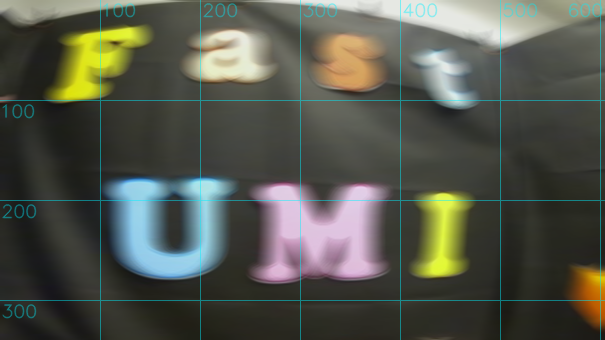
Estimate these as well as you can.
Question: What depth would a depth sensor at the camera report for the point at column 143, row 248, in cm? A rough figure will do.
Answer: 74 cm or so.

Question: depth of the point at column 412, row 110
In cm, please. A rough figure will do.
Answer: Roughly 98 cm from the viewpoint.

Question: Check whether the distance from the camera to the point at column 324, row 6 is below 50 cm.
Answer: no

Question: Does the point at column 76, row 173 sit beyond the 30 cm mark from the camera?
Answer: yes

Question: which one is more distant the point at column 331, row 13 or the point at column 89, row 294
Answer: the point at column 331, row 13

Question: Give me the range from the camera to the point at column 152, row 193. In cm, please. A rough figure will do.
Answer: About 77 cm from the camera.

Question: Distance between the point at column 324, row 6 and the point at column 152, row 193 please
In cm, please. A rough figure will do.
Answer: Around 93 cm.

